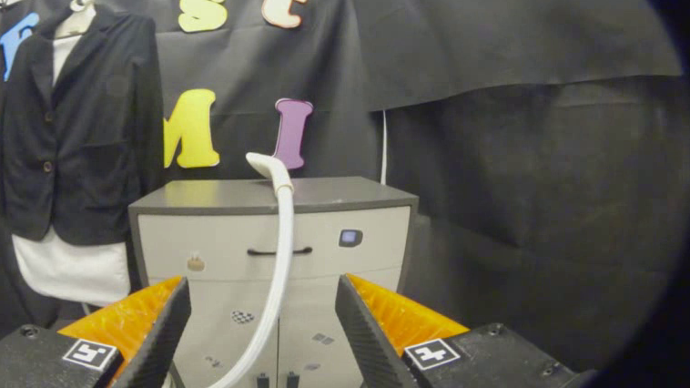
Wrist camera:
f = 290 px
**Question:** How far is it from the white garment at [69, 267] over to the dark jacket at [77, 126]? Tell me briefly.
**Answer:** Roughly 37.8 cm in a straight line.

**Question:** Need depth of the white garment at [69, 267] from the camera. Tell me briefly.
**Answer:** It's about 42.1 cm away.

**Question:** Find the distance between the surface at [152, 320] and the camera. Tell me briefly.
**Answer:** Maybe 9.1 cm.

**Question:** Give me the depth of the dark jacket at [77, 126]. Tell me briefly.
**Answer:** Close to 40.1 cm.

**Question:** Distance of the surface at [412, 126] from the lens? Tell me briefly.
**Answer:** Its depth is about 101.8 cm.

